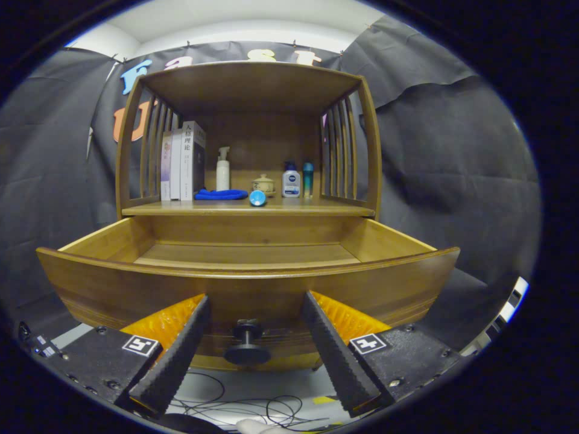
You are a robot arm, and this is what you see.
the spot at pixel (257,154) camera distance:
0.64 m
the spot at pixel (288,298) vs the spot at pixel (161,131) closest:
the spot at pixel (288,298)
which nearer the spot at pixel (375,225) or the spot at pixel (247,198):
the spot at pixel (375,225)
